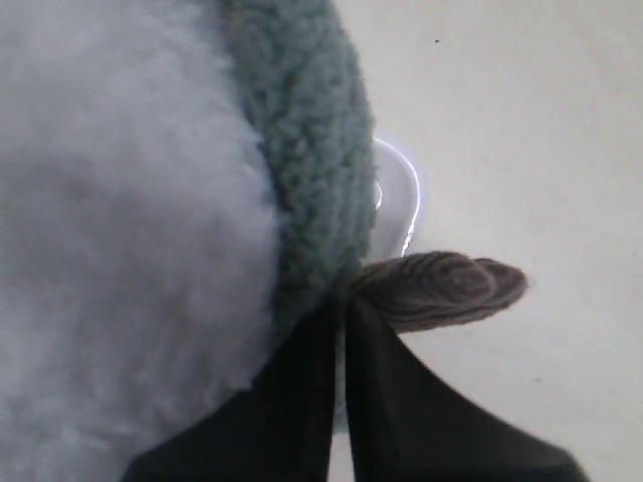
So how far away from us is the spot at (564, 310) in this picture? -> 26cm
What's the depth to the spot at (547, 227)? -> 25cm
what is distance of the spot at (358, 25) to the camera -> 23cm
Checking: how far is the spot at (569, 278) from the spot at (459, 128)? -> 10cm
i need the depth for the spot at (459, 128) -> 24cm
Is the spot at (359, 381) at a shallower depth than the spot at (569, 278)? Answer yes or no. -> Yes
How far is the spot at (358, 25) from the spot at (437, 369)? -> 17cm
